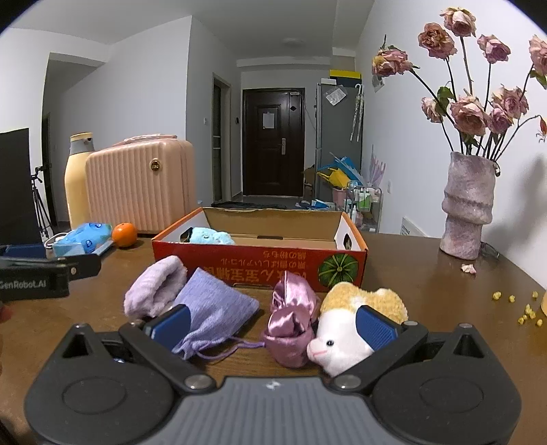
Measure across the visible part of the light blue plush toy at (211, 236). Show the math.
Real size: about 7.8 cm
Opposite edges: (191, 235), (230, 237)
Size in the image = sqrt((230 - 191)^2 + (237 - 235)^2) = 39 px
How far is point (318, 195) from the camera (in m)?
3.081
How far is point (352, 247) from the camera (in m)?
0.422
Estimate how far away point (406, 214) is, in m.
1.415
